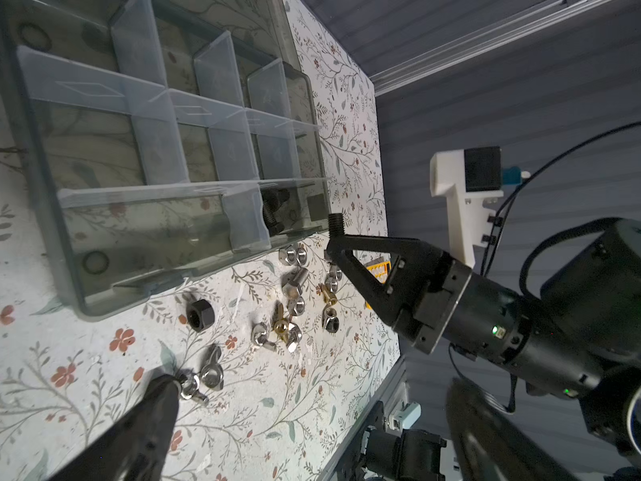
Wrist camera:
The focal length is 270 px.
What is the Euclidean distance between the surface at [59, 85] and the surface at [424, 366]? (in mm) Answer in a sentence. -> The surface at [424, 366] lies at a distance from the surface at [59, 85] of about 863 mm.
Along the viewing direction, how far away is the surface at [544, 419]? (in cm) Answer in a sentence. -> The distance from the camera to the surface at [544, 419] is 63.2 cm.
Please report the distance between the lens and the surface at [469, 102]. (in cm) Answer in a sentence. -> The z-distance from the camera to the surface at [469, 102] is 67.7 cm.
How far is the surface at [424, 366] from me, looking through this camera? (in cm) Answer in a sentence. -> The surface at [424, 366] lies at roughly 76.7 cm from the camera.
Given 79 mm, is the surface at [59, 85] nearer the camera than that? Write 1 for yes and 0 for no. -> 0
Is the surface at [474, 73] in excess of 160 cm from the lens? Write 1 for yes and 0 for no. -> 0
